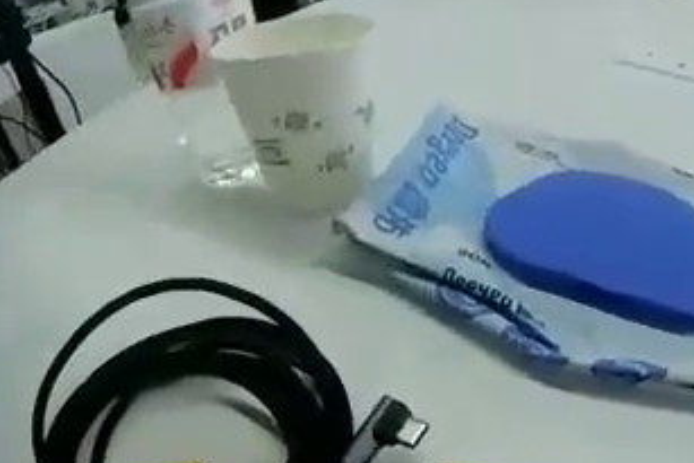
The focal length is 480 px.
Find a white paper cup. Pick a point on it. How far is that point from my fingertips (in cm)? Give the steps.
Where the fingertips would meet: pixel (355, 462), depth ≈ 12.8 cm
White paper cup: pixel (299, 95), depth ≈ 18.4 cm
Forward = object depth − fingertip depth = 18.4 − 12.8 = 5.6 cm
Right of the fingertips ≈ -1.8 cm
Down from the fingertips ≈ -12.4 cm
Total distance = √(forward² + right² + down²) = √(5.6² + (-1.8)² + (-12.4)²) = 13.7 cm
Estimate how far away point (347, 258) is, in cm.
20.2
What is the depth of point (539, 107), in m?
0.278
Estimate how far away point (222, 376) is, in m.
0.160
